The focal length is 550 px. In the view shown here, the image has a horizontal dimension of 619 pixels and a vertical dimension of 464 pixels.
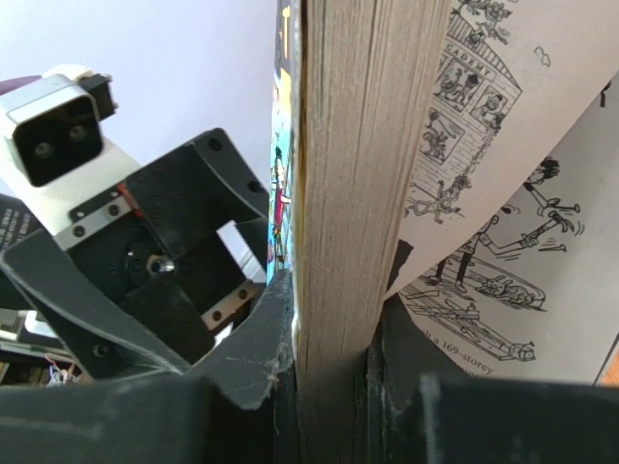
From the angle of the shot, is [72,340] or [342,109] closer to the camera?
[342,109]

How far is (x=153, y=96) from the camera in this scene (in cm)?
69.6

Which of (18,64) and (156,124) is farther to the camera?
(156,124)

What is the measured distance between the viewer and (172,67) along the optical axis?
67.0 centimetres

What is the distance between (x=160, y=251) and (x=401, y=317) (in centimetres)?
21.7

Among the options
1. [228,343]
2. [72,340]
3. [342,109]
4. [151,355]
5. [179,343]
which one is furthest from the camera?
[179,343]

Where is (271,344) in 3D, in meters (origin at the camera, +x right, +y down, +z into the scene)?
(-0.006, 0.020, 0.097)

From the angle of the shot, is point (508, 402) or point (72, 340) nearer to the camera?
point (508, 402)

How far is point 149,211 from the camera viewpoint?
0.29 m

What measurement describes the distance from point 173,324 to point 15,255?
0.08 m

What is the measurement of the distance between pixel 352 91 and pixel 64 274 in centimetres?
21.8

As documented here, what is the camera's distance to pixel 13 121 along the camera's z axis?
9.83 inches

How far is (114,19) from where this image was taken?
61.9cm

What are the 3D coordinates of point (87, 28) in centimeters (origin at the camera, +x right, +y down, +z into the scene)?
(-24.8, -22.9, 62.2)

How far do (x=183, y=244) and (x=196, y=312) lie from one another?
0.04 m

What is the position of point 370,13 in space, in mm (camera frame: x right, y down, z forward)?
(7, -26, 65)

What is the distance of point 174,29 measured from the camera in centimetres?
63.6

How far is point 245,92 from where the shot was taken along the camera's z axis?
0.71 meters

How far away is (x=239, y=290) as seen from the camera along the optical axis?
1.044 feet

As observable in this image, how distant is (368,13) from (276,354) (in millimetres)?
56

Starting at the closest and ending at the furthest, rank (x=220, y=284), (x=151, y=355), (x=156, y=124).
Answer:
1. (x=151, y=355)
2. (x=220, y=284)
3. (x=156, y=124)

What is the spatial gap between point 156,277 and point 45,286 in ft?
0.20

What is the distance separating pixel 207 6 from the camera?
62.2cm
